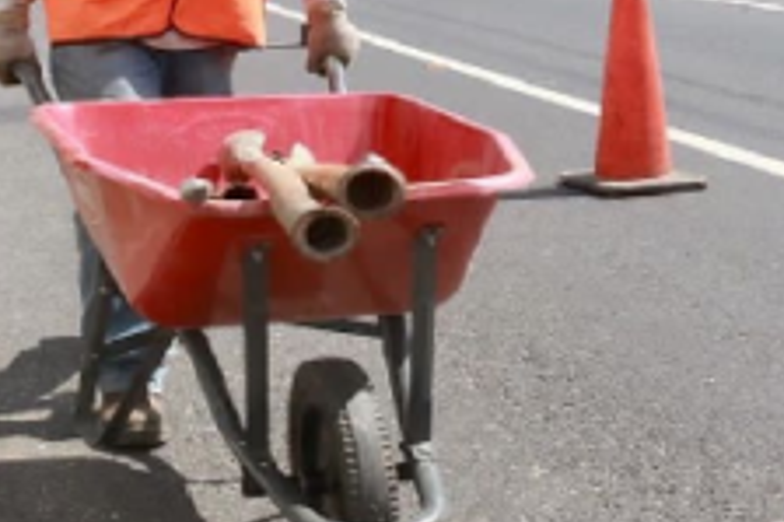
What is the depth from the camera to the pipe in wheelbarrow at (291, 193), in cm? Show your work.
Opposite edges: (224, 140), (345, 251)
Real size across the view ≈ 27.9 cm
Apparent size = √((345 - 224)² + (251 - 140)²) = 164 px
Focal length ≈ 1760 px
Depth = focal length × real size / apparent size = 1760 × 27.9 / 164 = 299.4 cm
